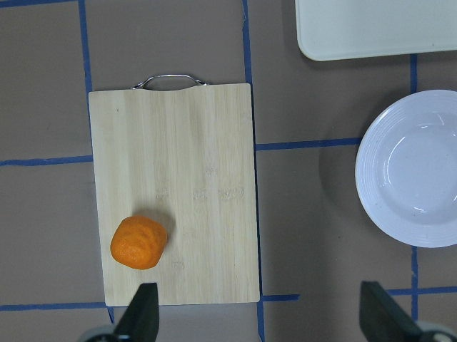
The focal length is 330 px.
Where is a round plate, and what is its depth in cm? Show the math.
Pixel: (407, 154)
Endpoints: (406, 97), (406, 242)
Apparent size = 242 − 97 = 145 px
Real size ≈ 20.8 cm
Distance from the camera = focal length × real size ÷ apparent size = 330 × 20.8 ÷ 145 = 47.3 cm
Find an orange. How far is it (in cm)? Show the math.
Pixel: (138, 241)
Endpoints: (127, 266), (149, 219)
Apparent size = √((149 − 127)² + (266 − 219)²) = 52 px
Real size ≈ 6.8 cm
Distance from the camera = focal length × real size ÷ apparent size = 330 × 6.8 ÷ 52 = 43.2 cm
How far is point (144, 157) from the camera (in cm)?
49.9
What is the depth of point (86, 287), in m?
0.532
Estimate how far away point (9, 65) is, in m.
0.503
